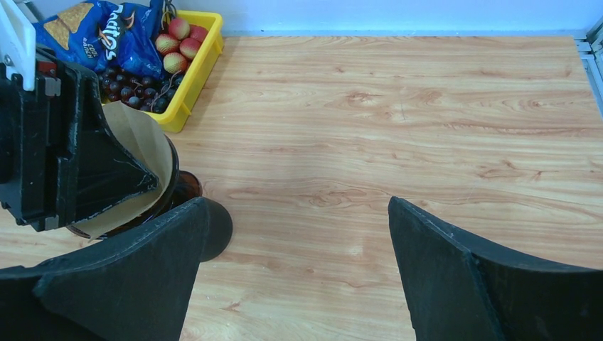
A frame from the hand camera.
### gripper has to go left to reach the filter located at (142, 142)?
Yes

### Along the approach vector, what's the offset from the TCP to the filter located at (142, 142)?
4.2 in

